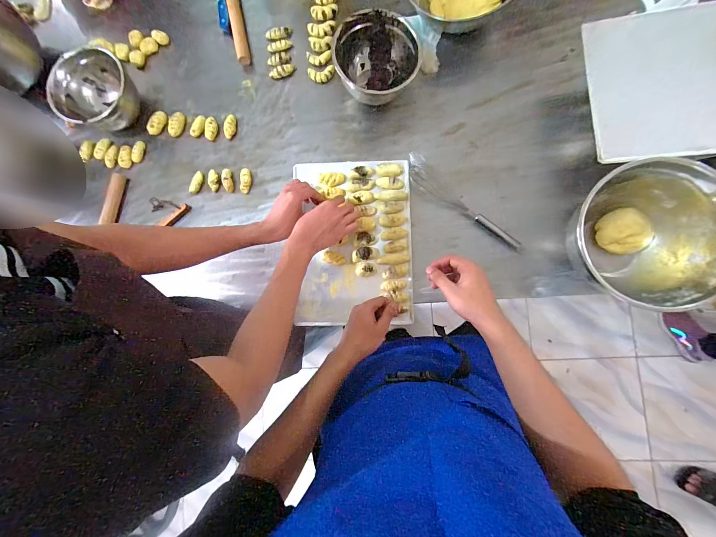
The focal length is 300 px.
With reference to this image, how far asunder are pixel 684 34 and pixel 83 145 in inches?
47.43

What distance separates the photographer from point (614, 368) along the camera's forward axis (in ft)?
4.022

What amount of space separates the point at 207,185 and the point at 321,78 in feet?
1.177

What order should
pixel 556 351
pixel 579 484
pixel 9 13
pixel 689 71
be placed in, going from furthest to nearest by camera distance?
pixel 556 351 > pixel 9 13 > pixel 689 71 > pixel 579 484

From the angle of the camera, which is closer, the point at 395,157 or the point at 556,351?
the point at 395,157

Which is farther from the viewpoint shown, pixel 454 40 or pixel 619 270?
pixel 454 40

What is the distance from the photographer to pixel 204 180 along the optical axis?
70.8cm

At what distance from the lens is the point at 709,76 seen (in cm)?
48.5

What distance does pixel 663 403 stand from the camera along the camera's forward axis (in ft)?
3.911

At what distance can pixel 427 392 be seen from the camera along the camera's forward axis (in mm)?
395

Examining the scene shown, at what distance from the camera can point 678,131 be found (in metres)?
0.496

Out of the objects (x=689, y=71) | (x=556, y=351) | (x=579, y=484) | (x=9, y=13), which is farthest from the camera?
(x=556, y=351)

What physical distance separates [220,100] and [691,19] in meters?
0.894

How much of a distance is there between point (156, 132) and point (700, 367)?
6.524 ft

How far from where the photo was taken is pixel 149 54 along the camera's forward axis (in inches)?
28.94

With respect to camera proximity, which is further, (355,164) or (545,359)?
(545,359)

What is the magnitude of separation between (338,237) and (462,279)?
239 mm

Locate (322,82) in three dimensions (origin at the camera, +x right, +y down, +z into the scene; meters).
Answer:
(-0.081, -0.424, 0.683)

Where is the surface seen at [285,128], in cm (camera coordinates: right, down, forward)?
(-16.4, -31.8, 68.4)

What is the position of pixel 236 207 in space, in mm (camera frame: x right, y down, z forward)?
(-283, -141, 699)

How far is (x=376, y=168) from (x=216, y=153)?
380 mm

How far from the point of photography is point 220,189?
2.320ft

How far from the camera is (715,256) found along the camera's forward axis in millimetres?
477
